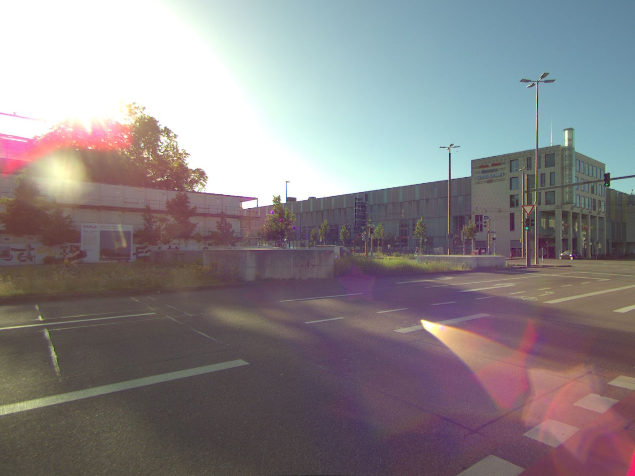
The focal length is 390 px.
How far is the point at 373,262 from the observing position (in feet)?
55.9

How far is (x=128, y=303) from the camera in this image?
352 inches

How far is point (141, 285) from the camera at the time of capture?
10.9 meters

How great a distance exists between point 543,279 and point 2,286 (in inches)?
719

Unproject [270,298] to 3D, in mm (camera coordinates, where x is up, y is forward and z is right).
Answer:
(-1499, 9997, -1198)

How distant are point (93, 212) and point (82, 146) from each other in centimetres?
1418

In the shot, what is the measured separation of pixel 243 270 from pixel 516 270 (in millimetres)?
14951

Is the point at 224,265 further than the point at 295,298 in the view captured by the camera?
Yes

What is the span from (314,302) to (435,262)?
11938 mm

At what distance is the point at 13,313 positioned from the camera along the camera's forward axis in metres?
7.35

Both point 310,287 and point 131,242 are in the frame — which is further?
point 131,242

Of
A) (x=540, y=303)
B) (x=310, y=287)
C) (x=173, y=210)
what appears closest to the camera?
(x=540, y=303)

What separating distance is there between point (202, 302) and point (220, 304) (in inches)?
20.1

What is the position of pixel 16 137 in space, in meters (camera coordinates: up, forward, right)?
(17.00, 69.12, -53.27)

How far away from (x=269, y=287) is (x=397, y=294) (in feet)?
12.6

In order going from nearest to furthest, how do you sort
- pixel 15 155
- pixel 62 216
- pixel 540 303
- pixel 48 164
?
1. pixel 540 303
2. pixel 62 216
3. pixel 48 164
4. pixel 15 155

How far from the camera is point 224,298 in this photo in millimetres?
9720

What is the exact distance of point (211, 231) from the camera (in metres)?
47.4

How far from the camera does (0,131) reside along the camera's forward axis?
67.7 meters

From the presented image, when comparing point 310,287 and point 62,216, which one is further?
point 62,216

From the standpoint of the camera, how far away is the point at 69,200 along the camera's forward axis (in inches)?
1599

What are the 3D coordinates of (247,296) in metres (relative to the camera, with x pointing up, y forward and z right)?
(-1.47, 10.28, -1.83)

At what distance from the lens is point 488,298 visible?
423 inches
